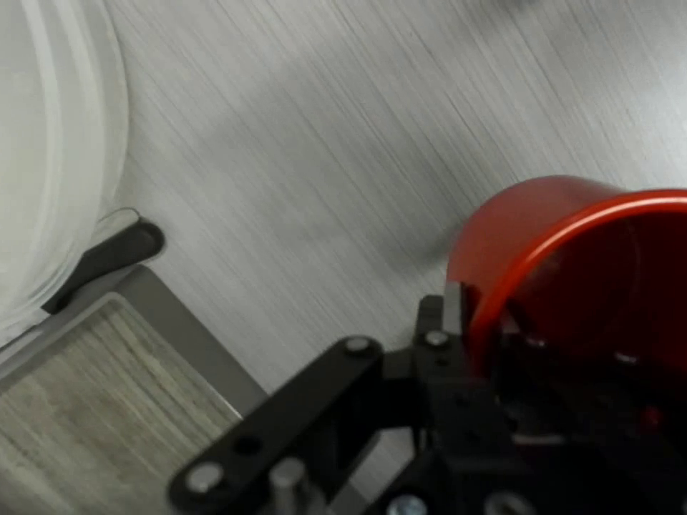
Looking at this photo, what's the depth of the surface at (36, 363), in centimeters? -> Roughly 34.2cm from the viewpoint.
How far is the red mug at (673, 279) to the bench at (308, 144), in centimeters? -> They're about 17.5cm apart.
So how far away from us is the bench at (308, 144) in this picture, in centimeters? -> Roughly 27.1cm.
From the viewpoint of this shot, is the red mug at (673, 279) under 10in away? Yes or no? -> Yes
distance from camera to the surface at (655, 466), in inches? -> 3.2in, roughly.
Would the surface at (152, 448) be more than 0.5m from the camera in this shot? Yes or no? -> No
